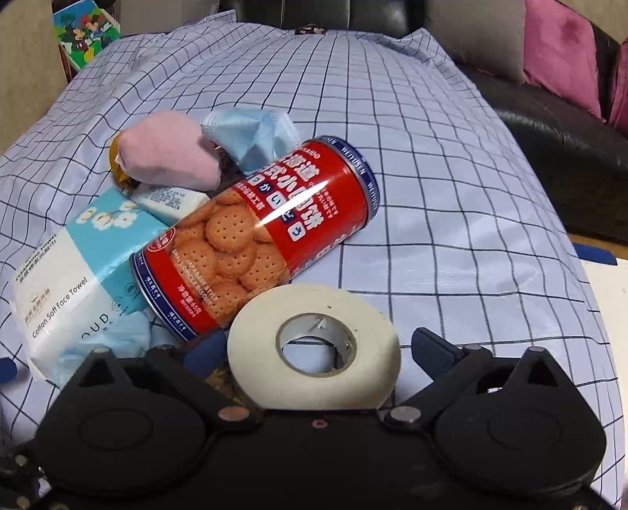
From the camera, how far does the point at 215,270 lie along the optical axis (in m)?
0.146

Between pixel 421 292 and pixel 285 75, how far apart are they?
1.251ft

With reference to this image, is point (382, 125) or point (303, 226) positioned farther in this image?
point (382, 125)

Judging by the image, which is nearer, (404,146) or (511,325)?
(511,325)

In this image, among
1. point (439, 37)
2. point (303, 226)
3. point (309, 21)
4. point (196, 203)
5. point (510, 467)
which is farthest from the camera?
point (309, 21)

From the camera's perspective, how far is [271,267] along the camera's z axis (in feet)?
0.530

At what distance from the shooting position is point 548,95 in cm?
65.8

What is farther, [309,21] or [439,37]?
[309,21]

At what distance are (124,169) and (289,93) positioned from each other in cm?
25.8

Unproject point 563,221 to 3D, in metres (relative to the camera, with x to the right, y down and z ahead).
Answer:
(0.776, -0.120, 0.697)

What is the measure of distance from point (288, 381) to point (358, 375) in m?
0.030

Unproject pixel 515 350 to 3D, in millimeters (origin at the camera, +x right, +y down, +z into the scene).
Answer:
(131, 62, 160)

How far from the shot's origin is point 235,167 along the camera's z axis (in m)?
0.215

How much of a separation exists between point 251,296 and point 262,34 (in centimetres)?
84.7

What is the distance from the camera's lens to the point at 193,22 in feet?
1.822

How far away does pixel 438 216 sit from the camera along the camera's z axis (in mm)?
232

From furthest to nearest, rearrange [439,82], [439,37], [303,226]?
1. [439,37]
2. [439,82]
3. [303,226]

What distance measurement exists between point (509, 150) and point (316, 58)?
0.369 metres

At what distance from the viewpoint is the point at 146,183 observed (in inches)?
7.51

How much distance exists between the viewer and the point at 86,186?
25.8cm

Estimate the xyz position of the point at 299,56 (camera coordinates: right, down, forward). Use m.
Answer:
(-0.041, -0.375, 0.448)

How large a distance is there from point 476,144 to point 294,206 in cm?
27.6

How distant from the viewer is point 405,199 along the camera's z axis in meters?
0.242
